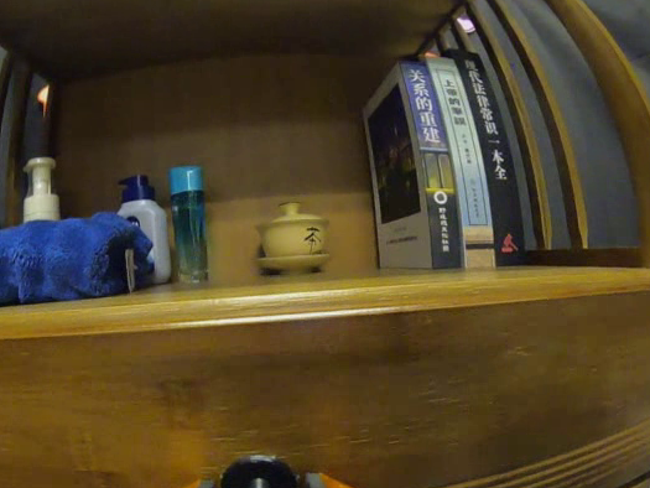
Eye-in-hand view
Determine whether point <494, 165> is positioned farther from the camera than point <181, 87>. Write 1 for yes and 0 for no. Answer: 0
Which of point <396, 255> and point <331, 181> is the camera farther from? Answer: point <331, 181>
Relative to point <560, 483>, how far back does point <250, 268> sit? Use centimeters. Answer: 35.3
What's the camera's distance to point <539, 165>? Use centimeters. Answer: 33.7
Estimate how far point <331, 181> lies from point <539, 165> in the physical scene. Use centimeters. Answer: 27.5
